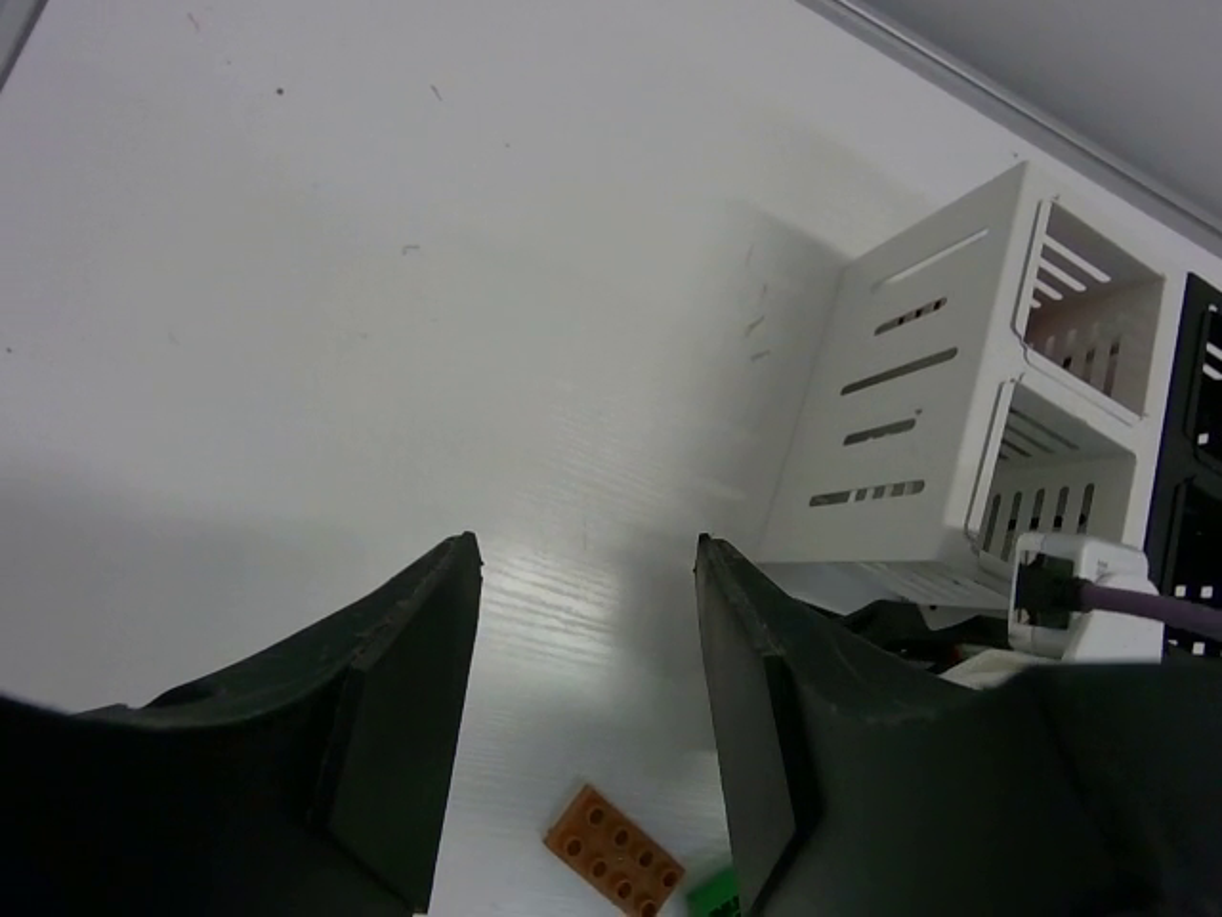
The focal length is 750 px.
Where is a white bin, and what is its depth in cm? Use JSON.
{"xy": [986, 396], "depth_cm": 29.7}
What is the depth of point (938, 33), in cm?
51.4
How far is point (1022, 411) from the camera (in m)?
0.32
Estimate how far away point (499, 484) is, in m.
0.35
